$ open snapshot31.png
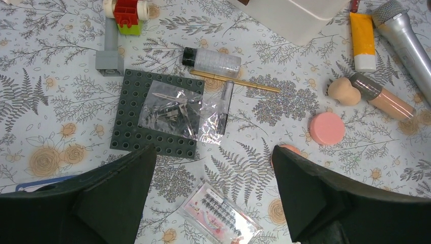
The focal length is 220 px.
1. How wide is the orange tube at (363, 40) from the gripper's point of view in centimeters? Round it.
4 centimeters
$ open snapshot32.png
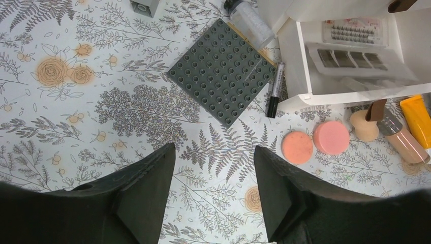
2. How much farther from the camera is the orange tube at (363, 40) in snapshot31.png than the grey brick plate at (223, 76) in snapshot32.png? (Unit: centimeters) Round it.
5 centimeters
